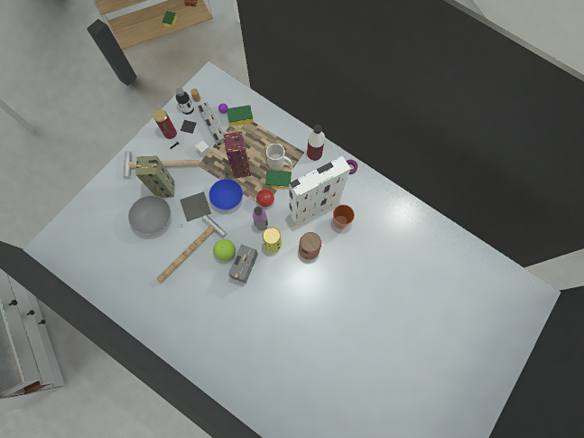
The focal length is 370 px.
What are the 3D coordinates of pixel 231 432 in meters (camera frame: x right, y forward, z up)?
(-0.177, 1.076, -0.626)

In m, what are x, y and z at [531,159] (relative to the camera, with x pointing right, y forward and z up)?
(0.857, 1.299, 0.213)

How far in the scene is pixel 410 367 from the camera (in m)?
1.303

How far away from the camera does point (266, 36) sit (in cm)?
172.3

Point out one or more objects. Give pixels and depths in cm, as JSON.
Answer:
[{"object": "jar", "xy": [310, 246], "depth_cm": 132.3}, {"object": "bowl", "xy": [226, 194], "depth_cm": 150.8}, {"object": "cup", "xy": [343, 216], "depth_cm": 148.2}, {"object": "box", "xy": [243, 264], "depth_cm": 134.7}]

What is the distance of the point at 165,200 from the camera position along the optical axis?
1.456 metres

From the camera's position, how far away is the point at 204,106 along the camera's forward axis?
5.249 feet

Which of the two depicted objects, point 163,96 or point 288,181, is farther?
point 163,96

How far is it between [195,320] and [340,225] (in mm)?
636

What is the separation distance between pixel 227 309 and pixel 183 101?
0.845 meters

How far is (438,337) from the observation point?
1336mm

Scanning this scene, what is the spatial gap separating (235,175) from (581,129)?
118.2 cm

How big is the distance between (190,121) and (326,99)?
2.120 feet

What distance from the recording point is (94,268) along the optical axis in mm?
1417

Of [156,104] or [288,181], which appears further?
[156,104]

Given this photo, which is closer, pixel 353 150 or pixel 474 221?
pixel 474 221

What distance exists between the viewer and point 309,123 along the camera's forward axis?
6.864 ft

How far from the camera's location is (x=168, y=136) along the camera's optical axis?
5.154 ft
